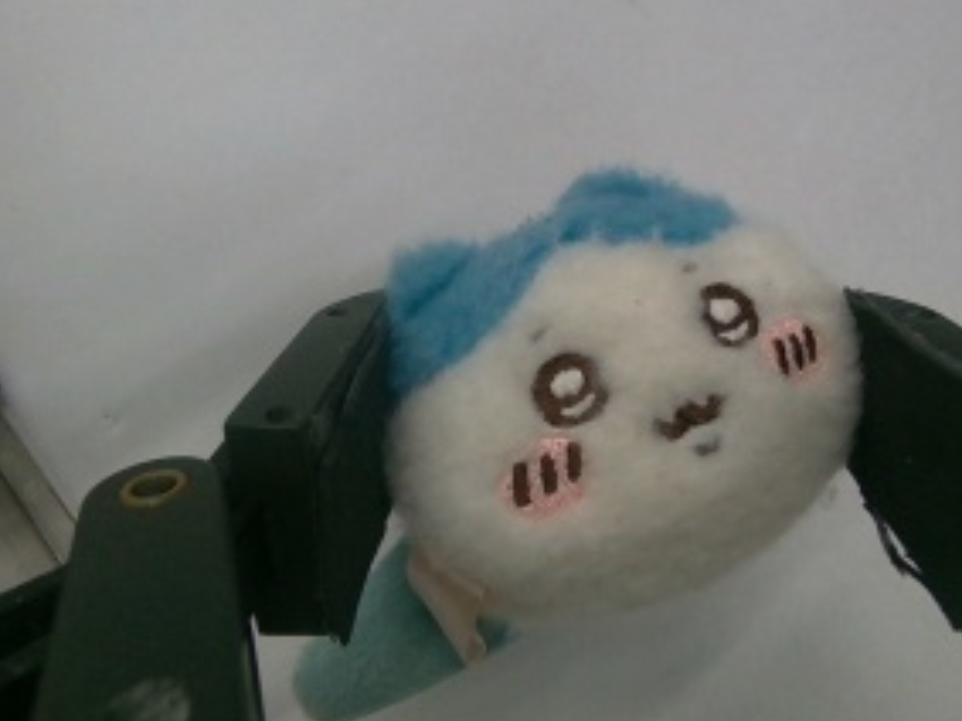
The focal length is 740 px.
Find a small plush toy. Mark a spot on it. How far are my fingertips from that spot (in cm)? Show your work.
Where the fingertips would meet: pixel (611, 375), depth ≈ 11.2 cm
Small plush toy: pixel (627, 358), depth ≈ 8.0 cm
Ahead = object depth - fingertip depth = 8.0 - 11.2 = -3.2 cm
Right of the fingertips ≈ -0.1 cm
Down from the fingertips ≈ -0.4 cm
Distance = sqrt(ahead^2 + right^2 + down^2) = sqrt((-3.2)^2 + (-0.1)^2 + (-0.4)^2) = 3.2 cm
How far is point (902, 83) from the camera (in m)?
0.193
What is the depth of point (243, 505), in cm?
6.9
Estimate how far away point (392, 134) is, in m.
0.174
